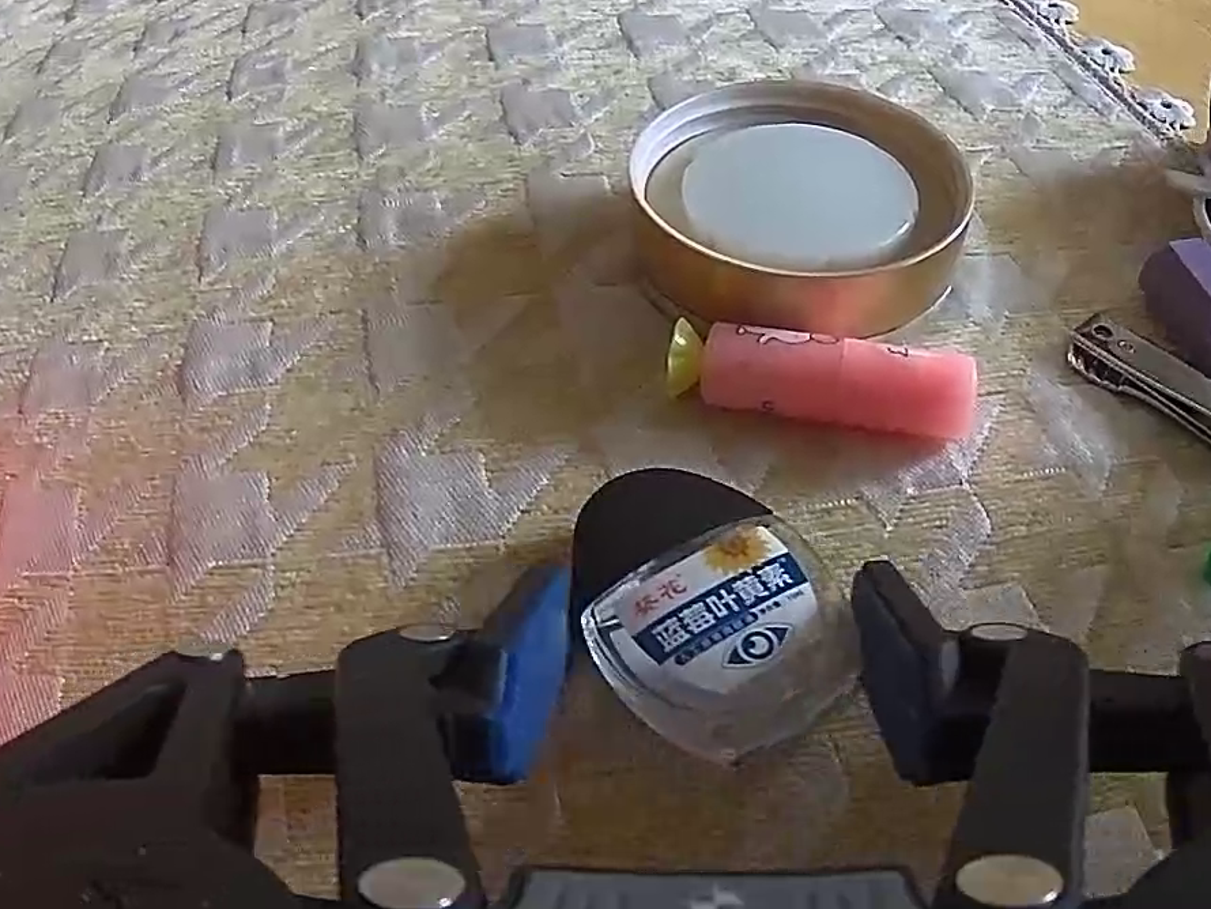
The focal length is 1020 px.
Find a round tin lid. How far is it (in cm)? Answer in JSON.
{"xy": [803, 223], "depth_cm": 21.3}
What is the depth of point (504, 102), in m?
0.283
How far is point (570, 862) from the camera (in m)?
0.135
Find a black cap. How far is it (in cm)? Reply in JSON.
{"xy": [664, 525], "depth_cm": 16.1}
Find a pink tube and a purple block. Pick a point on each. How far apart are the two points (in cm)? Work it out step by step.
Pink tube: pixel (840, 374), depth ≈ 18.9 cm
Purple block: pixel (1198, 305), depth ≈ 20.7 cm
Gap in the image plane ≈ 8.4 cm
Depth gap = 20.7 - 18.9 = 1.8 cm
Total distance = sqrt(gap in the image plane^2 + depth gap^2) = sqrt(8.4^2 + 1.8^2) = 8.6 cm
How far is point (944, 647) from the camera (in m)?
0.105
